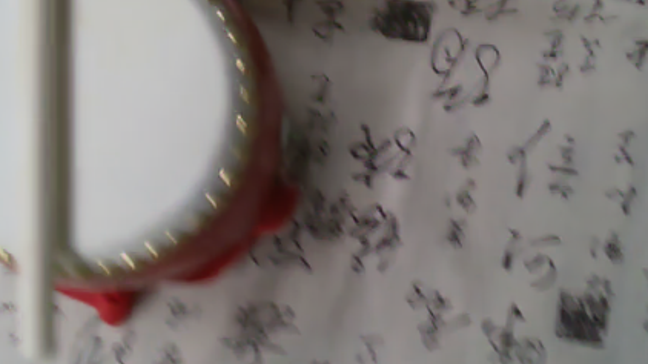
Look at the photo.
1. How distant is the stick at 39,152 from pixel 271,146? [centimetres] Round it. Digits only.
11
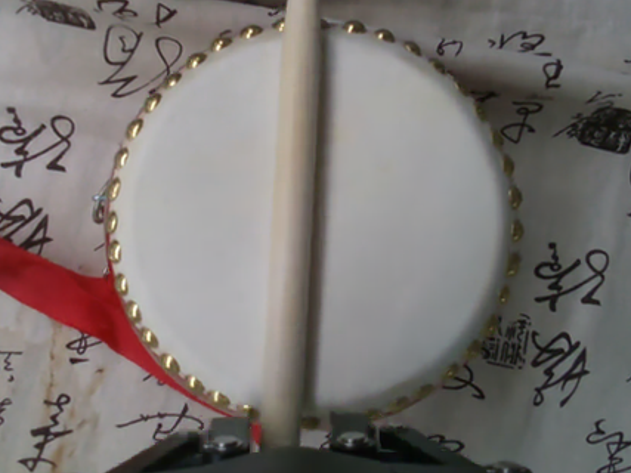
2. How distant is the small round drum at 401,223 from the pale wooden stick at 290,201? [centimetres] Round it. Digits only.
4
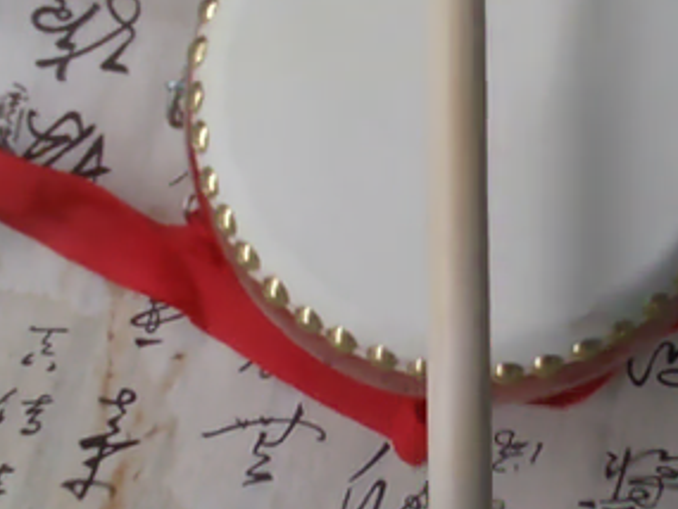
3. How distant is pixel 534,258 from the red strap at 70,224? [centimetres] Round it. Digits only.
19
